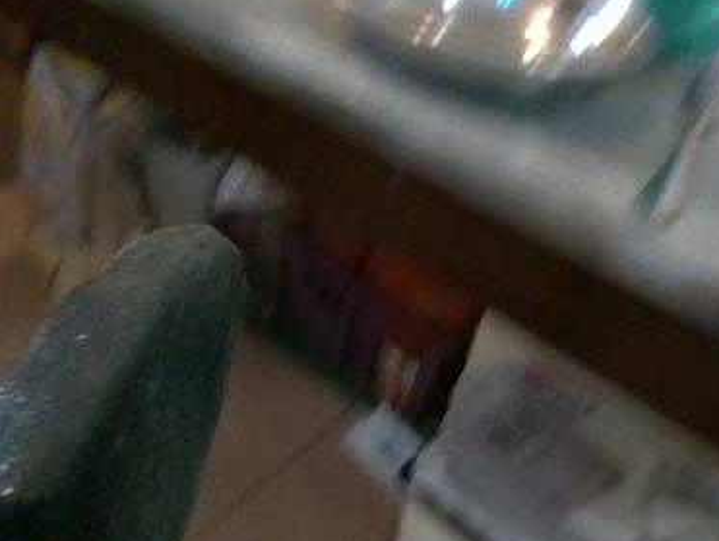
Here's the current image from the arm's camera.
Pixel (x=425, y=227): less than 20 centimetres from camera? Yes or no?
no
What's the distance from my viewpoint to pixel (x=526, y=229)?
~30.4 centimetres
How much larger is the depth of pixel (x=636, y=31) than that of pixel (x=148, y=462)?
~30.1 centimetres
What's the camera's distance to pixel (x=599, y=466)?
~81.1 centimetres
